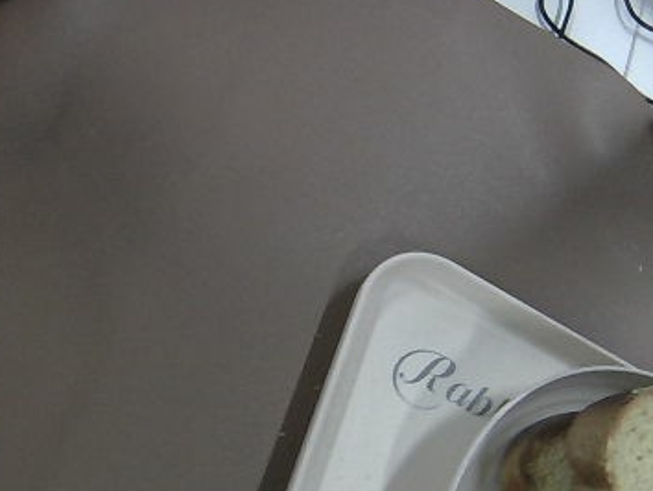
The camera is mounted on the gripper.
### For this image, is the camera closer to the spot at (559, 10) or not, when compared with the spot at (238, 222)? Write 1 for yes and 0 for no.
0

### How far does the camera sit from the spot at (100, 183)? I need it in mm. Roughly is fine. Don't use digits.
three hundred twenty-nine millimetres

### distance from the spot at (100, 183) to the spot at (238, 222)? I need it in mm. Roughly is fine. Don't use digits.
fifty-eight millimetres

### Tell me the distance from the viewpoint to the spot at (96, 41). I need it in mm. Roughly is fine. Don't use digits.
three hundred forty-eight millimetres

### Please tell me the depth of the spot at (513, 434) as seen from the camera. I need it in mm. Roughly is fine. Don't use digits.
three hundred sixty-six millimetres

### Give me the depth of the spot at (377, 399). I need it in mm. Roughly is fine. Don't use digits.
three hundred fifty millimetres

